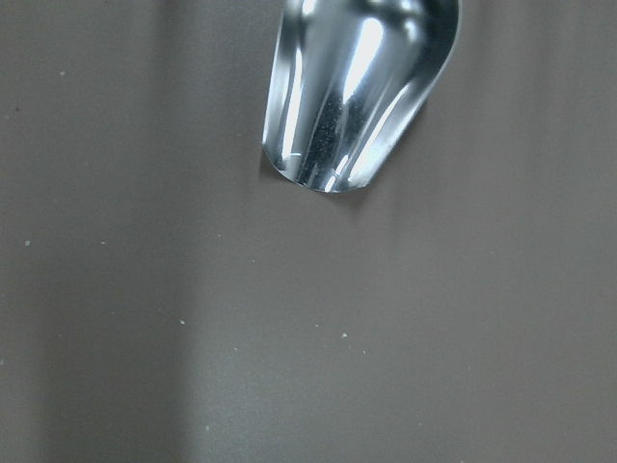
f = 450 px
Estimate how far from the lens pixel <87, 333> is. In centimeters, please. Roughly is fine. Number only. 27
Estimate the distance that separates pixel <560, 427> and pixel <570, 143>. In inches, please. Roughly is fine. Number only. 8
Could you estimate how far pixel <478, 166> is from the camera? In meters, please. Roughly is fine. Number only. 0.29
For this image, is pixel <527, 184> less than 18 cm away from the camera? No
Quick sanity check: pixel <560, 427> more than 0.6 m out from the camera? No
